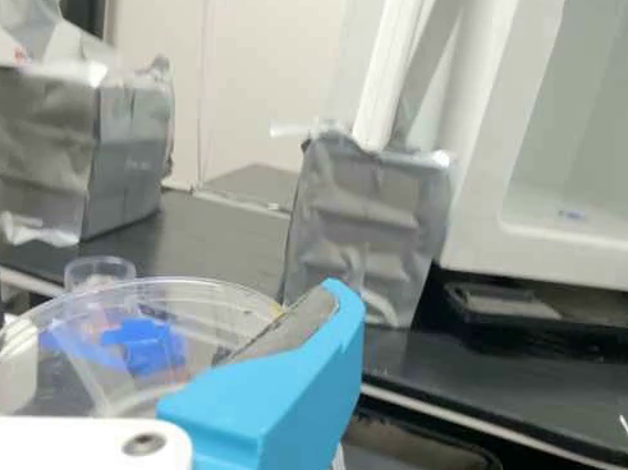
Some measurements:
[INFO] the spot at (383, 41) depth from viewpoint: 334 mm
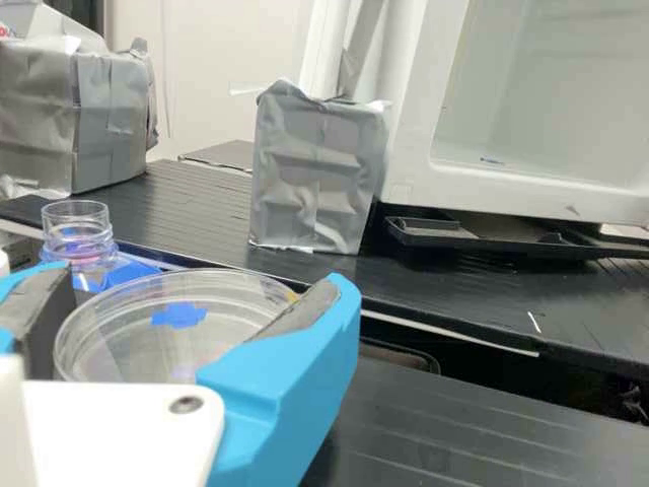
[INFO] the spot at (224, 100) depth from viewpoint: 1340 mm
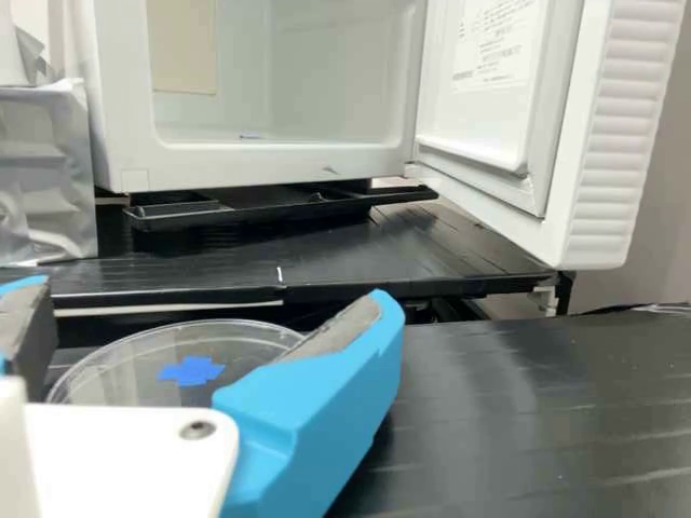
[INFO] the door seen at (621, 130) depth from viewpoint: 200 mm
